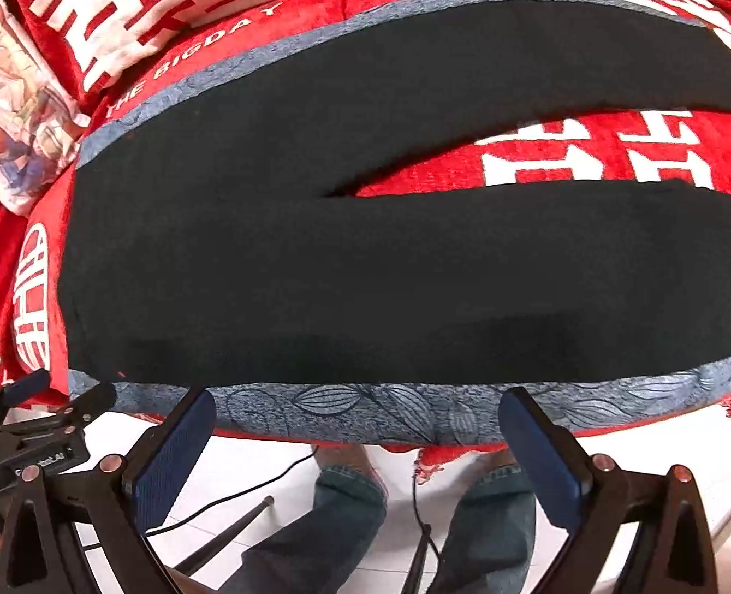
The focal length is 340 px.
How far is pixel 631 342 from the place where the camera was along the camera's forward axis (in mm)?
151

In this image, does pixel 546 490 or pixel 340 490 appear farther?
pixel 340 490

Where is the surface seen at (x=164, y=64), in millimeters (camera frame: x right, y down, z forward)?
(-278, -324, 325)

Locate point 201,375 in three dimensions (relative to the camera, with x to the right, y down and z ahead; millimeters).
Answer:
(-123, 60, 228)

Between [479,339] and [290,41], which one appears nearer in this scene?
[479,339]

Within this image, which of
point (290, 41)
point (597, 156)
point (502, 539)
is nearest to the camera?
point (597, 156)

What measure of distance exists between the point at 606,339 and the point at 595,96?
0.536ft

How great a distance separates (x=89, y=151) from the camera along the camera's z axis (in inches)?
11.74

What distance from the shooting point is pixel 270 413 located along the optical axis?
8.85 inches

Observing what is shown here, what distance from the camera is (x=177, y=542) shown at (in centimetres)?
82.7

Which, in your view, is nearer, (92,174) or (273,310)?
(273,310)

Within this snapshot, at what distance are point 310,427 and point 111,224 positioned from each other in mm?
274

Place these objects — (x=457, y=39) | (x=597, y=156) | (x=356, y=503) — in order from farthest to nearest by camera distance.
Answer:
1. (x=356, y=503)
2. (x=457, y=39)
3. (x=597, y=156)

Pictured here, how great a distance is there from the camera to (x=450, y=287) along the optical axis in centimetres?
17.9

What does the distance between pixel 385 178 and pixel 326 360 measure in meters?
0.122

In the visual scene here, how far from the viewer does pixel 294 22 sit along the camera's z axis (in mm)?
282

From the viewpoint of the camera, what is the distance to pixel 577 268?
0.160 m

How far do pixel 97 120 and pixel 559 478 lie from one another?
2.007 ft

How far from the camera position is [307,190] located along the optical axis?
0.215m

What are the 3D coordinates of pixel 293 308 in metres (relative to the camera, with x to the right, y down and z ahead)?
(-0.044, 0.007, 0.204)

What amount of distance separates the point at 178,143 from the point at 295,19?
203 mm

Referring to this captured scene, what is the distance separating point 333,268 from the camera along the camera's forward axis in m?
0.193

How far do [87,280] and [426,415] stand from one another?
343 mm
